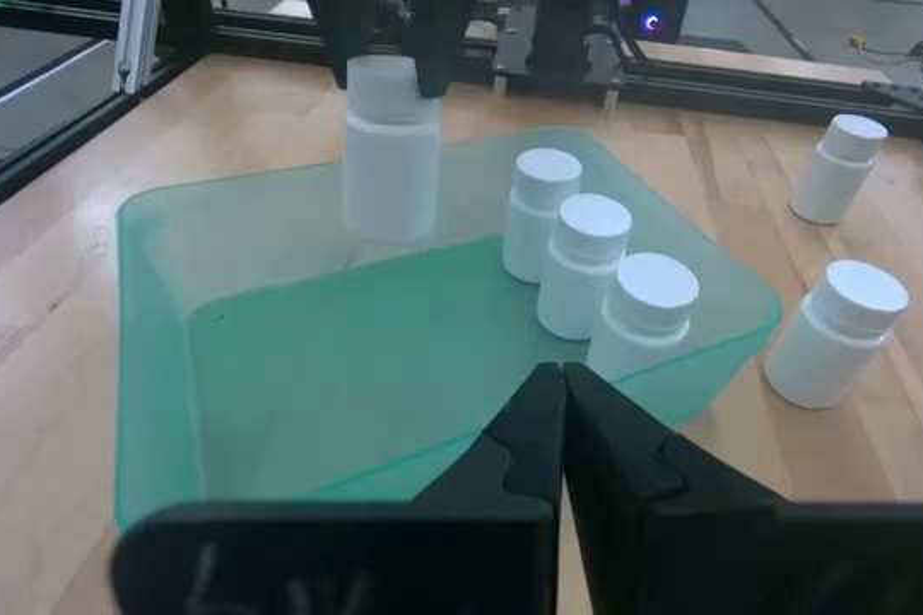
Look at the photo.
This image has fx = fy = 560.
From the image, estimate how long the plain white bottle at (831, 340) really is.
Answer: approx. 7.7 cm
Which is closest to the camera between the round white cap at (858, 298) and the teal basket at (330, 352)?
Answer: the round white cap
